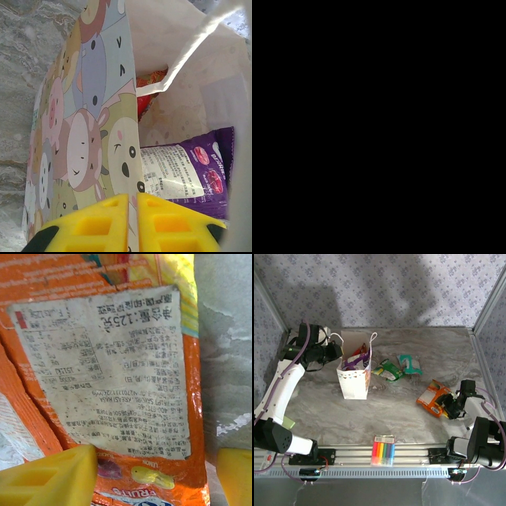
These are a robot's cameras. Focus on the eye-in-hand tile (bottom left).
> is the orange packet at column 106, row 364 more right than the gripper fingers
No.
